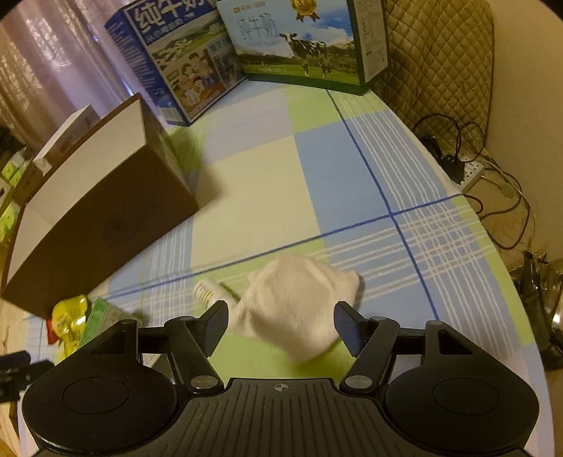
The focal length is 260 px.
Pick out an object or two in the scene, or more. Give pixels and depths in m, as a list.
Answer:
- bottle (208,292): 0.234 m
- white sock (296,306): 0.190 m

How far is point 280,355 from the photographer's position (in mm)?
212

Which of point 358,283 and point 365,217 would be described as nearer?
point 358,283

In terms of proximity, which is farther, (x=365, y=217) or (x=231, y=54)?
(x=231, y=54)

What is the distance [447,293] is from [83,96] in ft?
5.890

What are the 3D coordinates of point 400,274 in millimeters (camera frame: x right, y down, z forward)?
(107, 28, 218)

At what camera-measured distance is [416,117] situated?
0.560 meters

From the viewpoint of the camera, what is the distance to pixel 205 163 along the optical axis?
0.374 metres

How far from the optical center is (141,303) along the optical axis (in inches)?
11.02

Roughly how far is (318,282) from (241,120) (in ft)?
1.099

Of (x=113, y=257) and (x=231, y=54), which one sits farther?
(x=231, y=54)

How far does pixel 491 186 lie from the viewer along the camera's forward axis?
1.825ft

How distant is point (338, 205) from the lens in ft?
0.892

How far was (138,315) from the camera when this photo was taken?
0.895 ft

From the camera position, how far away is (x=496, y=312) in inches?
6.65

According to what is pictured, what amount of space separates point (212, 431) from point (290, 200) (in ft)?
0.877

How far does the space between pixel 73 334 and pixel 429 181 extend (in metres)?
0.501

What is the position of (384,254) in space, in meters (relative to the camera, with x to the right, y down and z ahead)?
(0.096, 0.011, 0.231)
